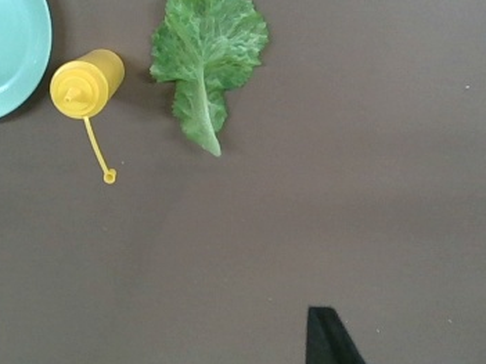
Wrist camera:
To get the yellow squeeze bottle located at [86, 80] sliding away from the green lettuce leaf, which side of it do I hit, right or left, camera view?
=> right
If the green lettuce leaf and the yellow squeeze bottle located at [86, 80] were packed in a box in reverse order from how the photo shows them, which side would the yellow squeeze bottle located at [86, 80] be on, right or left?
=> right
